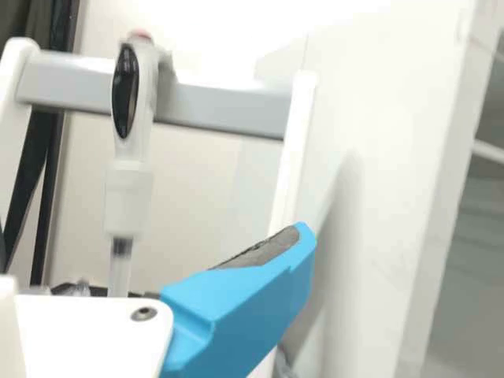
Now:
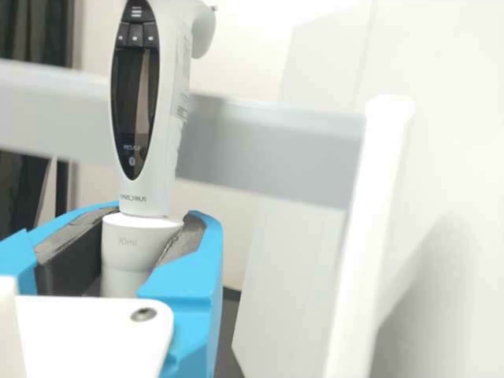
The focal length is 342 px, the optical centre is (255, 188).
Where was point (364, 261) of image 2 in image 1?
[291, 161]
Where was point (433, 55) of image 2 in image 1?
[338, 60]
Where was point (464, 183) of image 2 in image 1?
[356, 131]
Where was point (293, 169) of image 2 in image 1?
[250, 113]
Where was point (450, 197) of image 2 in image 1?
[350, 141]
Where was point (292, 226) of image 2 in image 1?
[256, 198]
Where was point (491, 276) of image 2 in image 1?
[370, 180]
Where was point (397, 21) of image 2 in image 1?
[319, 44]
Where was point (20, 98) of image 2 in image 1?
[75, 72]
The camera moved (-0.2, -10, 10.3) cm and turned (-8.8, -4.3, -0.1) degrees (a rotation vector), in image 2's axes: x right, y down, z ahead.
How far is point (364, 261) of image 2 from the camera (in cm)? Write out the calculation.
Match in image 1: (291, 161)
Lens distortion: small
Corrected for the turn = (291, 161) rotated by (8.8, 4.3, 0.1) degrees = (319, 107)
Parallax in y = 107 - 261 = -154 px
Pixels from centre = 107 - 188 = -81 px
Depth = (focal length · move down - pixels from centre · move ahead) / parallax = (342 · (-10) - (-81) · 10.3) / (-154) = (-3420 - (-834.3)) / (-154) = -2585.7 / (-154) = 16.8 cm
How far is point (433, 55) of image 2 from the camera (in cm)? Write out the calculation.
Match in image 1: (338, 60)
Lens distortion: small
Corrected for the turn = (338, 60) rotated by (8.8, 4.3, 0.1) degrees = (373, -8)
Parallax in y = -8 - 55 = -63 px
Pixels from centre = -8 - 188 = -196 px
Depth = (focal length · move down - pixels from centre · move ahead) / parallax = (342 · (-10) - (-196) · 10.3) / (-63) = (-3420 - (-2018.8)) / (-63) = -1401.2 / (-63) = 22.2 cm
